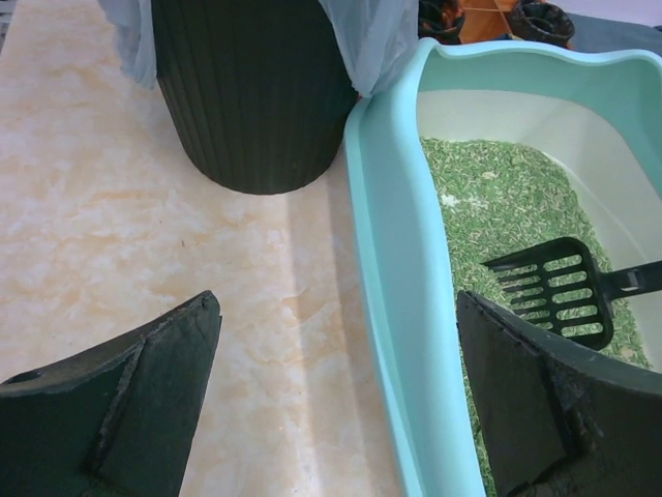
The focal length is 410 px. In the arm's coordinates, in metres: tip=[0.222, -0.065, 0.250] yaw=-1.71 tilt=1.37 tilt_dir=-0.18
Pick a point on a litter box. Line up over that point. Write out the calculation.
Litter box: pixel (587, 109)
Spot straight below the gripper: (299, 399)
Gap right in the image ≈ 0.295 m
Gap up in the image ≈ 0.292 m
Image right, in the arm's axes = (cos(yaw), sin(yaw)) = (cos(-1.71), sin(-1.71)) = (-0.139, -0.990)
Image up, in the arm's axes = (-sin(yaw), cos(yaw)) = (0.990, -0.139)
Move = gap right × image right + gap up × image up = 0.295 × (-0.139, -0.990) + 0.292 × (0.990, -0.139) = (0.248, -0.333) m
Goal = tip + move = (0.222, -0.065) + (0.248, -0.333) = (0.470, -0.398) m
Length of the move = √(0.248² + (-0.333)²) = 0.415 m
Lined up already (within 0.02 m)? 0.415 ≥ 0.02, so no
